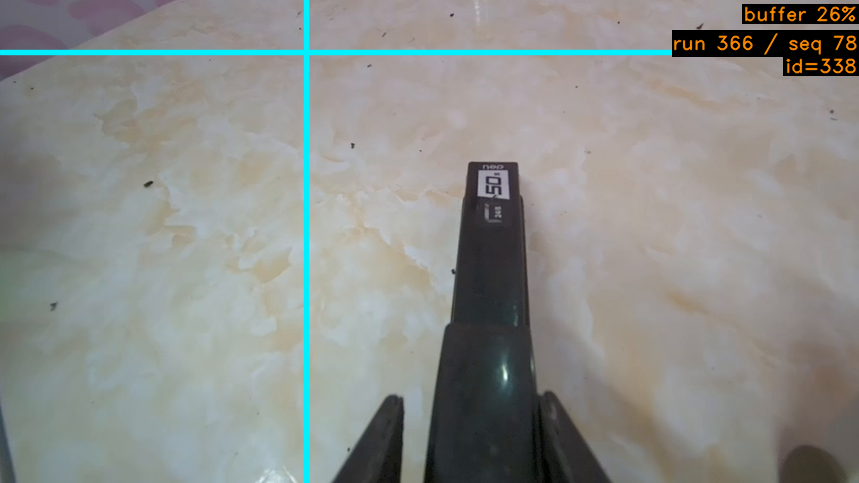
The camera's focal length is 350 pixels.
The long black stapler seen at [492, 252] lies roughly 0.050 meters from the fingertips.
